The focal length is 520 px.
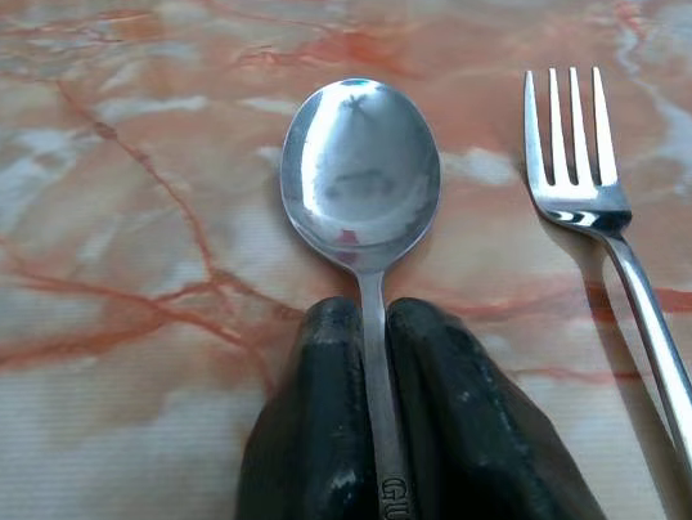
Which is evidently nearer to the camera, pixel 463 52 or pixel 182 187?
pixel 182 187

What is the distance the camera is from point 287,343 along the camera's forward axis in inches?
4.31

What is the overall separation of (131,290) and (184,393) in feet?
0.103

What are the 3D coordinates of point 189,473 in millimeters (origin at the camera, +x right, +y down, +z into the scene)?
(-28, 39, 93)

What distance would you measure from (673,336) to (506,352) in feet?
0.113

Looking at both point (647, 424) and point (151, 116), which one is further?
point (151, 116)

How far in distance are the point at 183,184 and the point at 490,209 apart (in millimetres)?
83

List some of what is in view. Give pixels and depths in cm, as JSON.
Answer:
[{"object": "steel fork", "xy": [580, 176], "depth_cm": 13.8}, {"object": "steel spoon", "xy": [359, 176], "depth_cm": 13.4}]

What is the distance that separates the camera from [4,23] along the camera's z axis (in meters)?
0.219

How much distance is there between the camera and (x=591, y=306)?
0.375ft

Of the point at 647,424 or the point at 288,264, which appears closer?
the point at 647,424

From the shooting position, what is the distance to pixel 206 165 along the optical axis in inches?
5.86

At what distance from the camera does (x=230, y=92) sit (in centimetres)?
17.5

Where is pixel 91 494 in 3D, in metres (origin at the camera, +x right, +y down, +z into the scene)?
(-0.045, 0.042, 0.090)

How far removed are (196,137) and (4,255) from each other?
0.062m

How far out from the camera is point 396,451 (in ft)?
0.283

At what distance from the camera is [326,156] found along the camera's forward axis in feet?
0.450

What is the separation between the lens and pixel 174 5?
223 millimetres
